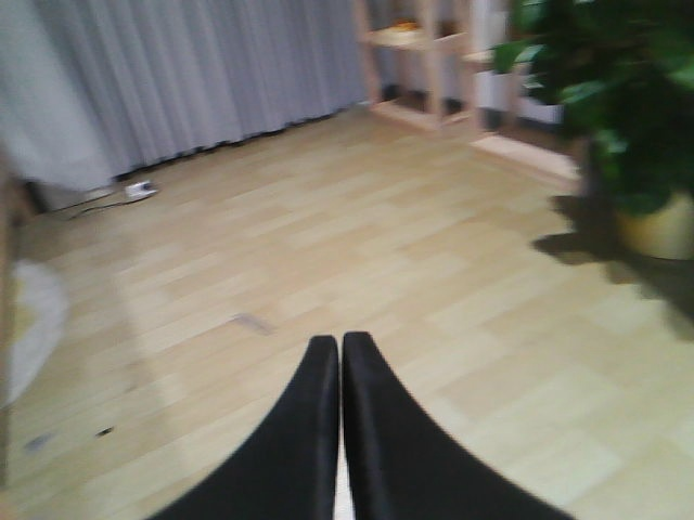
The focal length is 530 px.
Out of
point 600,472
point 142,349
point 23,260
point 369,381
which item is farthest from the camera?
point 23,260

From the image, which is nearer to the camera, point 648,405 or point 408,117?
point 648,405

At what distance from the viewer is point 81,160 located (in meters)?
2.709

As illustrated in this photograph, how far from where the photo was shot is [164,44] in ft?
9.391

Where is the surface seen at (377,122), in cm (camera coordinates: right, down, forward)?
(25.3, -68.3, 322.7)

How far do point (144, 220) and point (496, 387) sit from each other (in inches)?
70.41

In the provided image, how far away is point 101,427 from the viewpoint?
4.566ft

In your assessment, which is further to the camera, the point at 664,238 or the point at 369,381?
the point at 664,238

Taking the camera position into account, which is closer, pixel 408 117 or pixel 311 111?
pixel 408 117

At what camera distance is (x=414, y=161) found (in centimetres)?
262.6

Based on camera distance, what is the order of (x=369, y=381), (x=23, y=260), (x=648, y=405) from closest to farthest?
1. (x=369, y=381)
2. (x=648, y=405)
3. (x=23, y=260)

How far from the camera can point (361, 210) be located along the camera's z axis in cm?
226.0

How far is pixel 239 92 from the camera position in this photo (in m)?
3.130

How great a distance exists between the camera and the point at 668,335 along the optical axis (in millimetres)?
1387

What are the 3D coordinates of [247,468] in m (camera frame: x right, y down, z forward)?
(-0.011, 0.030, 0.069)

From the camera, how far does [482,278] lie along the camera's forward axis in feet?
5.634

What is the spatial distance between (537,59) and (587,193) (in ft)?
2.735

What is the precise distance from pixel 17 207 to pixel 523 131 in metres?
2.445

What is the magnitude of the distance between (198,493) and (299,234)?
6.882 feet

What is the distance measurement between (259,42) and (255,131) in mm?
507

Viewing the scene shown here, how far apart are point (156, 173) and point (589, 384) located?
2479mm

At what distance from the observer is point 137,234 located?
7.798 feet

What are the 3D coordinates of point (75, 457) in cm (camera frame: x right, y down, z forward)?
(-63.3, 53.8, 131.8)
